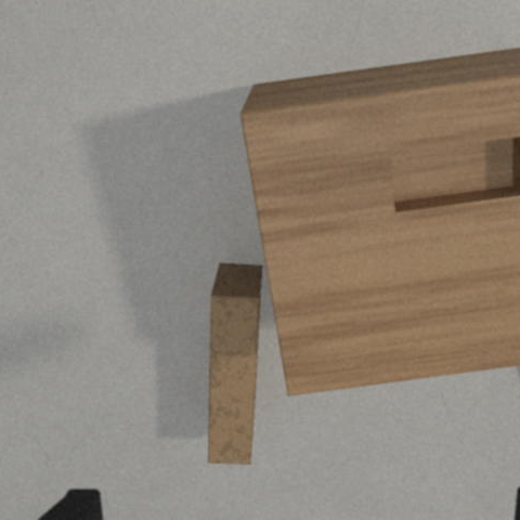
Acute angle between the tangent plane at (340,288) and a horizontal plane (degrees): 0
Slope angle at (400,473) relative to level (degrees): 0
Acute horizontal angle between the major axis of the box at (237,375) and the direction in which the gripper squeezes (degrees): 85
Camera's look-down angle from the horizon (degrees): 68
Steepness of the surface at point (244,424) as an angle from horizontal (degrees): 0
